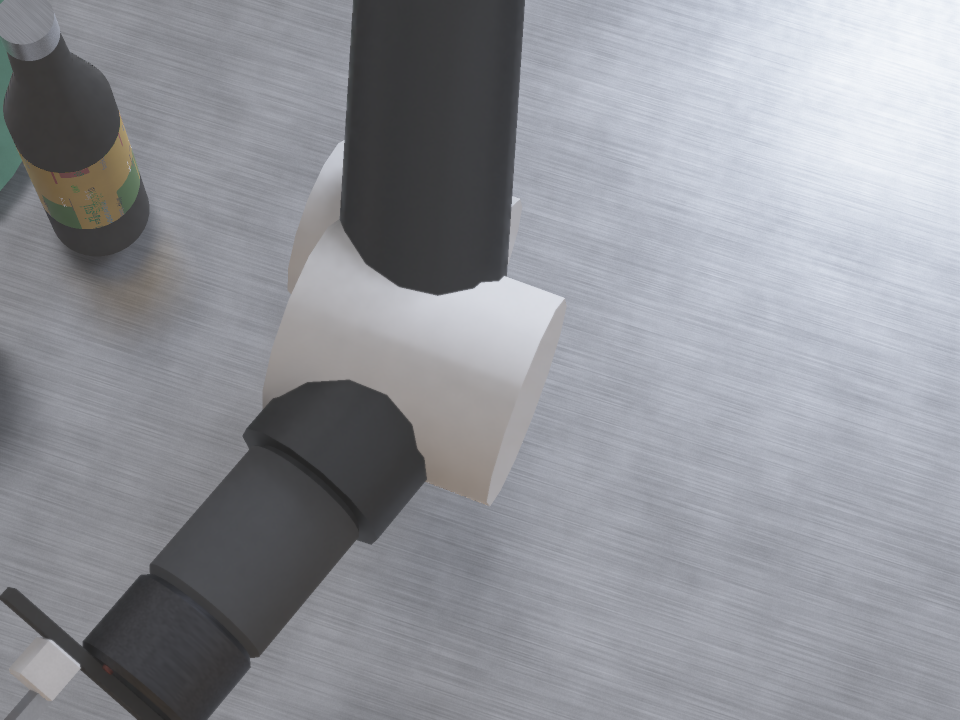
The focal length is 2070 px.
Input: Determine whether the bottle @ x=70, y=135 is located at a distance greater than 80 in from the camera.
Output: no
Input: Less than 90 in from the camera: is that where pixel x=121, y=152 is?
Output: yes
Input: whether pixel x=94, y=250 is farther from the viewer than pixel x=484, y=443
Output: yes
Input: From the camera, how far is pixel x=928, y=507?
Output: roughly 47.1 in
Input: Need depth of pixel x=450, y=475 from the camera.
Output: roughly 32.9 in
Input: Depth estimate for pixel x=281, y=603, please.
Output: roughly 31.9 in
